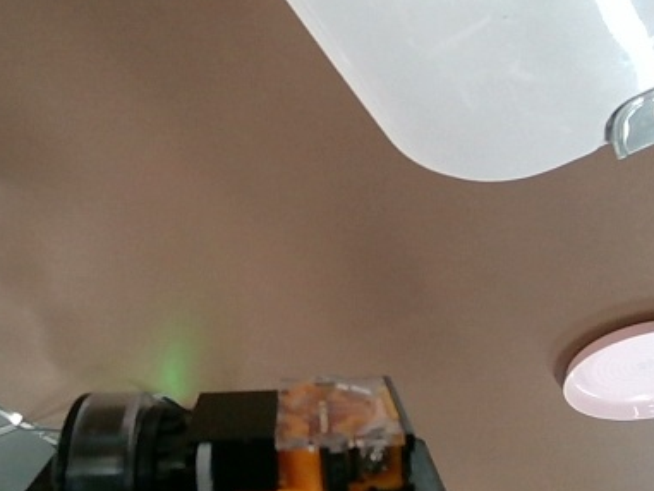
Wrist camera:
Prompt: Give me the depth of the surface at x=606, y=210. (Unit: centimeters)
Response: 55.4

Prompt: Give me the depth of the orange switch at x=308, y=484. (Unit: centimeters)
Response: 12.3

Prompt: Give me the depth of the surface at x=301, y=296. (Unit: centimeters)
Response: 63.6

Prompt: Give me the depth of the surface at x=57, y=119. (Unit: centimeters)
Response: 47.4

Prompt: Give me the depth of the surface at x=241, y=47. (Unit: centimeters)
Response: 43.5

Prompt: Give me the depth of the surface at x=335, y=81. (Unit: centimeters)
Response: 45.6

